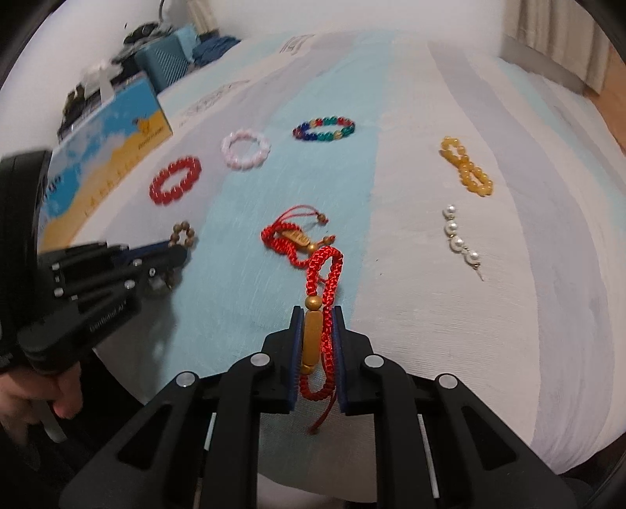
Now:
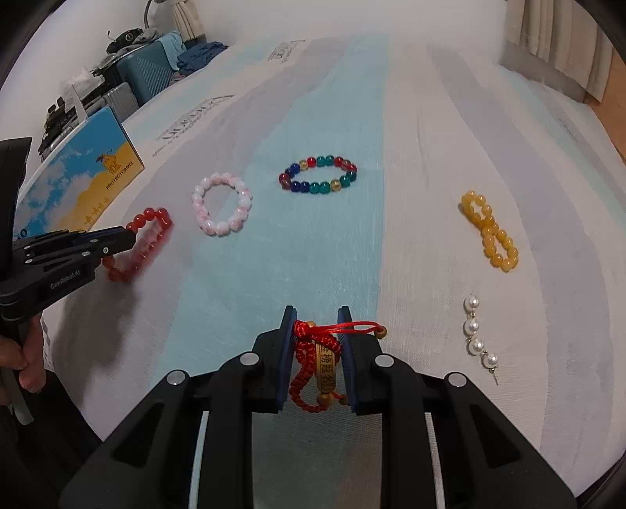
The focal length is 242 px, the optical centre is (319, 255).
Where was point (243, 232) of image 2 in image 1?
[263, 167]
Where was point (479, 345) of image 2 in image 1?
[460, 241]
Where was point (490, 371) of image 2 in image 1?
[474, 268]
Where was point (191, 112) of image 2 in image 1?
[212, 94]
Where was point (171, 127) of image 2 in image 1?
[193, 105]
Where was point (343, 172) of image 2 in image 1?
[344, 127]
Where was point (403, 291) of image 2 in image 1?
[390, 199]
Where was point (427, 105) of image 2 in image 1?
[422, 86]
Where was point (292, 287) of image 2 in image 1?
[302, 197]
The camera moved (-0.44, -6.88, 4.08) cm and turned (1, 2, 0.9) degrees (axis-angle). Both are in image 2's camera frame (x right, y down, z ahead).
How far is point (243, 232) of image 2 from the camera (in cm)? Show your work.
Match in image 1: (263, 167)
Lens distortion: too large to triangulate
Estimated depth ≈ 19.4 cm
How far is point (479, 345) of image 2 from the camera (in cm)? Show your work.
Match in image 1: (460, 241)
Lens distortion: too large to triangulate
Estimated depth ≈ 12.7 cm
